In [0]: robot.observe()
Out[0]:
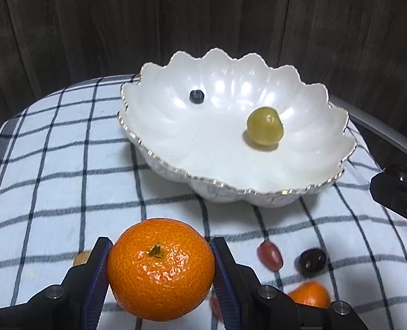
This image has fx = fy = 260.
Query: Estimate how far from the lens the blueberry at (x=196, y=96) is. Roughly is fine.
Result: 38cm
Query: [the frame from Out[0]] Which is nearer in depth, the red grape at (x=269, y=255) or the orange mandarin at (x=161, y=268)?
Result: The orange mandarin
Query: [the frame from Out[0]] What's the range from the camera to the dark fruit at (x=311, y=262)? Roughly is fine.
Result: 21cm
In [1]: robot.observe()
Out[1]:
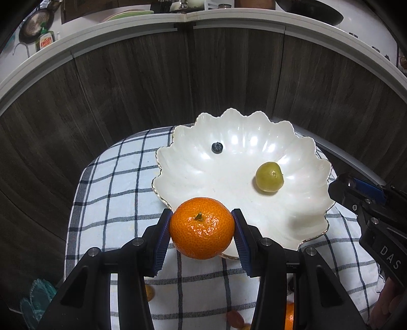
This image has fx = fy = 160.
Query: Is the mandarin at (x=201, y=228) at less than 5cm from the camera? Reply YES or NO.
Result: NO
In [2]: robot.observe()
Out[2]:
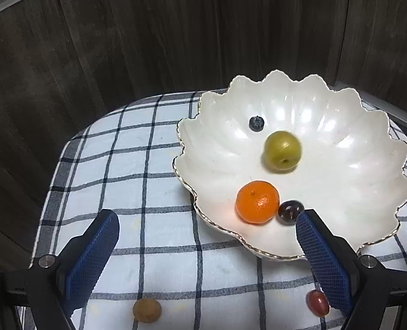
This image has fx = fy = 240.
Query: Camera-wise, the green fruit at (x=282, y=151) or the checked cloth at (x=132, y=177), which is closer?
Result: The green fruit
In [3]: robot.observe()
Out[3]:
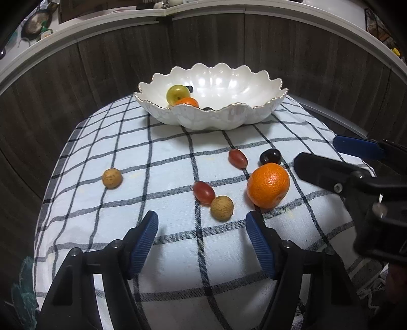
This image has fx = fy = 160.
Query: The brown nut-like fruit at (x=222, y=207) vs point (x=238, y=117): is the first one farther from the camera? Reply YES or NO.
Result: NO
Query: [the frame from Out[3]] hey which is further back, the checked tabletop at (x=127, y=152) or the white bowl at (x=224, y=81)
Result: The white bowl
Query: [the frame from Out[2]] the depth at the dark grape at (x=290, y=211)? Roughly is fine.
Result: 24cm
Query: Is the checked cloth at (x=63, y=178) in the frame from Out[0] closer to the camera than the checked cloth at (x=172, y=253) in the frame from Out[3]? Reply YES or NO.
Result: NO
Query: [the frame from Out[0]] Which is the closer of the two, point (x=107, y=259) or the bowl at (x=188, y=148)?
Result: Point (x=107, y=259)
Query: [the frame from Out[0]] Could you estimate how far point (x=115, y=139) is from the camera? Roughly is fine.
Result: 33cm
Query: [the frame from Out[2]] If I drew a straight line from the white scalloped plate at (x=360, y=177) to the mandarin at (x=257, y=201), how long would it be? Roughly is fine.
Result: 16cm
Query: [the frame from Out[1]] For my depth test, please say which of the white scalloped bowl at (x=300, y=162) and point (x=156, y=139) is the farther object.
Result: Point (x=156, y=139)
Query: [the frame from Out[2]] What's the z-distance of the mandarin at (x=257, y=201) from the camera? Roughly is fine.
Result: 24cm
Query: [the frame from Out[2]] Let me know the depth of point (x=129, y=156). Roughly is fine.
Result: 35cm
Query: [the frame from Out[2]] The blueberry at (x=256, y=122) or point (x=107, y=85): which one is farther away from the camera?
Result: Point (x=107, y=85)
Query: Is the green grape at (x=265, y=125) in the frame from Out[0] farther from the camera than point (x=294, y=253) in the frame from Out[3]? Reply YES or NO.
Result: YES
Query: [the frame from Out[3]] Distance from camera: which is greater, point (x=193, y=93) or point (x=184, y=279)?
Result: Point (x=193, y=93)
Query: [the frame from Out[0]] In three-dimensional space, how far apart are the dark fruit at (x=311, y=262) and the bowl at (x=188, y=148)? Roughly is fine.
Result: 19cm
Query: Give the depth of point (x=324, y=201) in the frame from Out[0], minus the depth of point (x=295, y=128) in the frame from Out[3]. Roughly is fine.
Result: 4cm
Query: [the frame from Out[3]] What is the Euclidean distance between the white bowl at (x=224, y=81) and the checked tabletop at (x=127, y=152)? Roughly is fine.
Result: 29cm
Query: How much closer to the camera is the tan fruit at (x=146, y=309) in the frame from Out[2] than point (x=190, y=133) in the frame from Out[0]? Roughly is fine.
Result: 14cm
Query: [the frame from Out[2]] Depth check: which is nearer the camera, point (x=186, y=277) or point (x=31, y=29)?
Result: Point (x=186, y=277)
